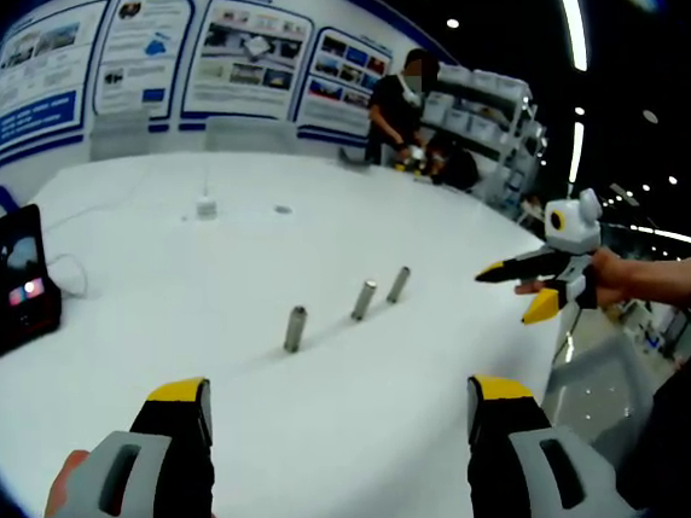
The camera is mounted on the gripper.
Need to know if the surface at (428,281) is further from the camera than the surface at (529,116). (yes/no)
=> No
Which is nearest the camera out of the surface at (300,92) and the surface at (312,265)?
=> the surface at (312,265)
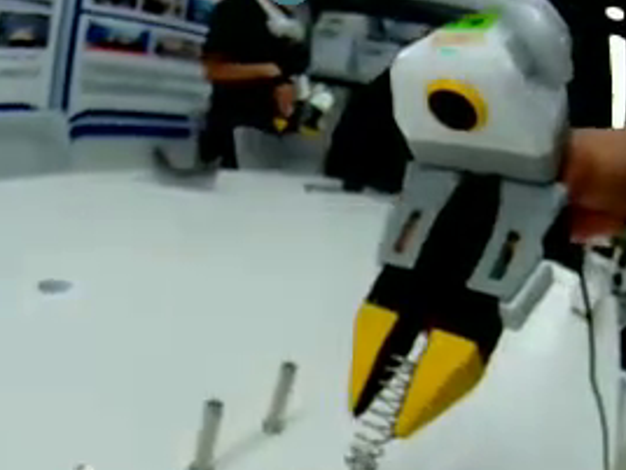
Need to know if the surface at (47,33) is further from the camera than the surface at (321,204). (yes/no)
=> Yes
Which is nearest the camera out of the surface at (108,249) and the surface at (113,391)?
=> the surface at (113,391)
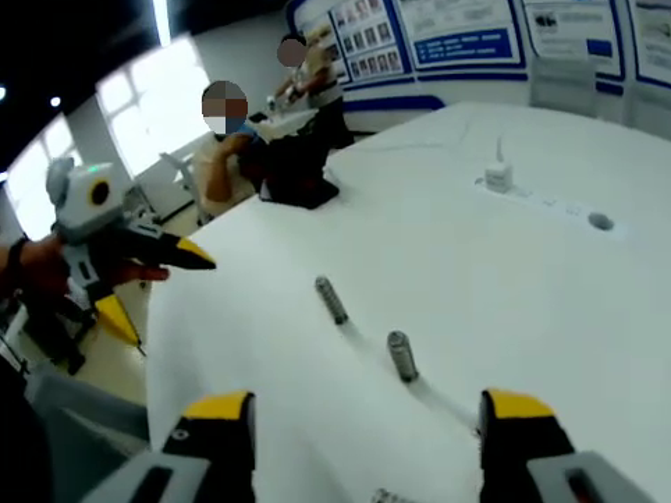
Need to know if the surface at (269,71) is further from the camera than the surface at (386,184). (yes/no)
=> Yes
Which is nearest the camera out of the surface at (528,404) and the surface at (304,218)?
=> the surface at (528,404)
